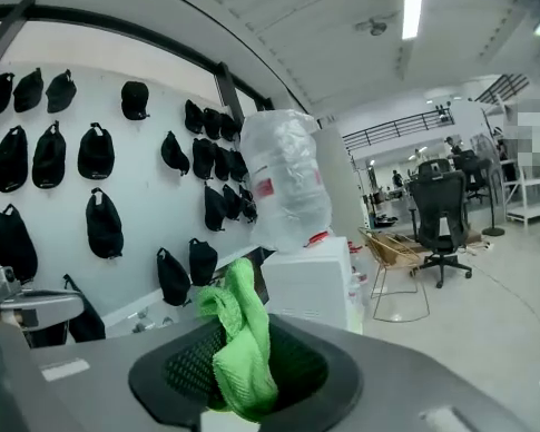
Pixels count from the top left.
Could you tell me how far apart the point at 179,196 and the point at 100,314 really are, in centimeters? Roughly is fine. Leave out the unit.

65

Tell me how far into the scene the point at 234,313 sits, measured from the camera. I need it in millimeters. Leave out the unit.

82

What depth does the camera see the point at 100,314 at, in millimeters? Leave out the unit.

365

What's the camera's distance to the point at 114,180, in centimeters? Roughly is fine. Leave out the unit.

53

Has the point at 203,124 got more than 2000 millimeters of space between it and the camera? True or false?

False

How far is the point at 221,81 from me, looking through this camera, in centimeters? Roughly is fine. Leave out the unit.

138

